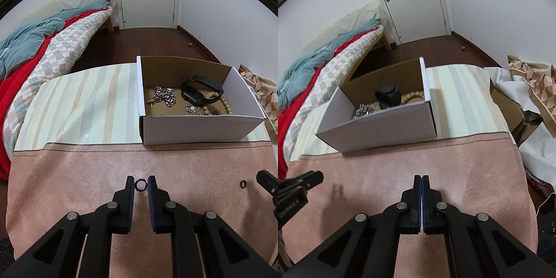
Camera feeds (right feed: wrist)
I'd like the distance from the camera to the spot at pixel (441, 217). (in cm) Roughly is fine. Spell it out. seven centimetres
Distance between the spot at pixel (442, 161) and the spot at pixel (318, 209) please
(in cm) Roughly is fine. Spell it out. twenty-four centimetres
is the spot at pixel (437, 119) closer than 10 centimetres to the camera
True or false? false
